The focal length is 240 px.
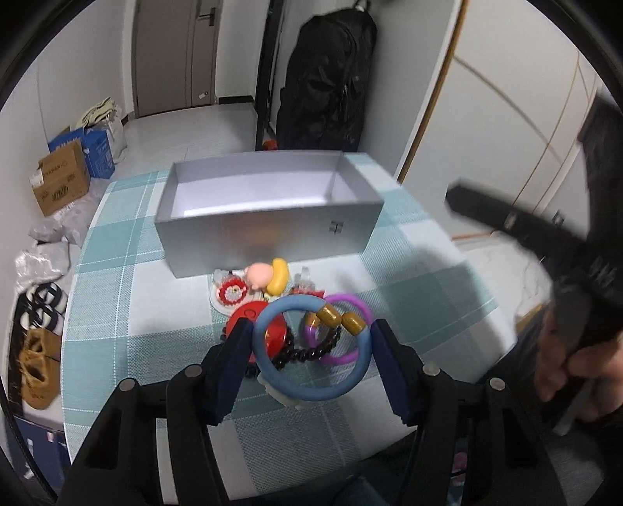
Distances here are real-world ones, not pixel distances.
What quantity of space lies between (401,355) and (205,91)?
8.490 ft

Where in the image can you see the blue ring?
[312, 347]

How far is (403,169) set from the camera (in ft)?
1.498

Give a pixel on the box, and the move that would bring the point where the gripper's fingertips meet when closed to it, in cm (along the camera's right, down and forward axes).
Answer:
[269,214], offset (-2.9, -7.1, 3.5)

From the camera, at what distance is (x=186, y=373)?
0.221 feet

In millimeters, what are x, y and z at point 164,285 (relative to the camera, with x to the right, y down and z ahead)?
(-125, 17, 177)

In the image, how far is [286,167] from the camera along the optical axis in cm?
24.1

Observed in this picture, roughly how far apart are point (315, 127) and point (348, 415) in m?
0.534

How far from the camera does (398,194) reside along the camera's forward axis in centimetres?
32.7

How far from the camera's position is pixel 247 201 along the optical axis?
0.842 ft

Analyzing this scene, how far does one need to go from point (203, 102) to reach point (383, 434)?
8.655 ft

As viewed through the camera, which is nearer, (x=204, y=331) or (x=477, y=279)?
(x=204, y=331)

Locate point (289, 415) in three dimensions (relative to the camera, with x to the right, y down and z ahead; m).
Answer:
(-0.014, 0.096, 0.133)

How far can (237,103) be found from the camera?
6.325 ft

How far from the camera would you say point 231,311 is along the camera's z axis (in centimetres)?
17.2

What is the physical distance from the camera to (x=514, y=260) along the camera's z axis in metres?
1.047

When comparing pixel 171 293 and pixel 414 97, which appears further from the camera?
pixel 414 97

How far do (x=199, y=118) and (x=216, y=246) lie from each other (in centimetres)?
201.3

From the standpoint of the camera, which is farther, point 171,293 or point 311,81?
point 311,81
